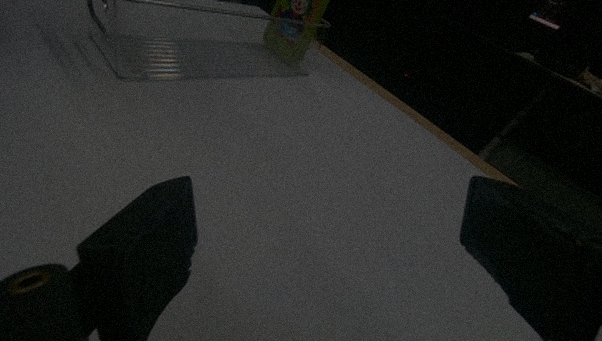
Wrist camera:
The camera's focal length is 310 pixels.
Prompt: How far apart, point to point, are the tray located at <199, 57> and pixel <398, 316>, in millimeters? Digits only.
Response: 334

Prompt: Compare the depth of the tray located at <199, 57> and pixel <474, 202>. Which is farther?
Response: tray located at <199, 57>

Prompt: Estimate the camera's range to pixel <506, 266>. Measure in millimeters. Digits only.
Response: 72

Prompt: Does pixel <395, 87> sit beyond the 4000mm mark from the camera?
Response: No.

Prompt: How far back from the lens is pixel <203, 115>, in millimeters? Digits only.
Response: 284

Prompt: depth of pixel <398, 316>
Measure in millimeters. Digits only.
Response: 198

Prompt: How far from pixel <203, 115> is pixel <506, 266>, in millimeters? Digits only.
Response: 263

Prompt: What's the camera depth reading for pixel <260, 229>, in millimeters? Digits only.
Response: 211

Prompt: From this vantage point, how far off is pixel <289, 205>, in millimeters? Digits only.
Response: 237

